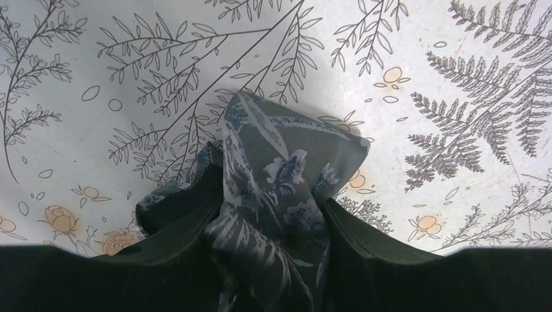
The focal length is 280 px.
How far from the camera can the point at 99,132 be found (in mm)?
135

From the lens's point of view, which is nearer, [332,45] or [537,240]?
[332,45]

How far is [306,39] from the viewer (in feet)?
0.384

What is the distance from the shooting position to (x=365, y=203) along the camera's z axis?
156 millimetres

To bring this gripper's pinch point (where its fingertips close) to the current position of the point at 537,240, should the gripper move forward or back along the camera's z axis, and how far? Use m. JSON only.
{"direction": "forward", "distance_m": 0.020}

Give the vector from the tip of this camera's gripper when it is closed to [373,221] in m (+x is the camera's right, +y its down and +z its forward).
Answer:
(0.058, 0.017, 0.013)

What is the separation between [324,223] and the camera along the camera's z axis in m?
0.113

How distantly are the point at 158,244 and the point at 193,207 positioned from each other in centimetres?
5.9

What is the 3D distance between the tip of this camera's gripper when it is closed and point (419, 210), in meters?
0.084

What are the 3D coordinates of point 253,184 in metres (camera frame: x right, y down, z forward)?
(-0.009, 0.010, 0.107)

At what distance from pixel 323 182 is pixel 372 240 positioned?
4.4 cm

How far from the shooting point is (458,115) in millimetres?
133

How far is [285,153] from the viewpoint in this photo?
108 mm

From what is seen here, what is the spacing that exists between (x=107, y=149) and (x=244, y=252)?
9.3cm

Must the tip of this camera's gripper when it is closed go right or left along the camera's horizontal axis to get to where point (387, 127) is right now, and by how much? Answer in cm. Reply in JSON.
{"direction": "right", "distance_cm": 5.5}

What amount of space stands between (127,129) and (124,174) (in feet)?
0.087

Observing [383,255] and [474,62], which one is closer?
[383,255]

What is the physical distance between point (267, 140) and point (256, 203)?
25 mm

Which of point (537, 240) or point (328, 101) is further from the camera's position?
point (537, 240)

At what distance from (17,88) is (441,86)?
0.192 meters

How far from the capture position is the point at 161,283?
59 mm

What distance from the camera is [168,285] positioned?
62mm

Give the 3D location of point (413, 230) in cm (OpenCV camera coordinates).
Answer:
(8.1, 4.2, 16.5)

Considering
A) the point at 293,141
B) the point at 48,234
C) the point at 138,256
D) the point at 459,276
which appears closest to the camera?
the point at 459,276

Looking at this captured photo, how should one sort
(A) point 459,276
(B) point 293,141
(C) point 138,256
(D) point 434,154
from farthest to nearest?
(D) point 434,154
(B) point 293,141
(C) point 138,256
(A) point 459,276

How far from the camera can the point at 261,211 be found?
0.346 feet

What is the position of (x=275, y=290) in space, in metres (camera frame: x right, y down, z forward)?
(-0.001, 0.045, 0.094)
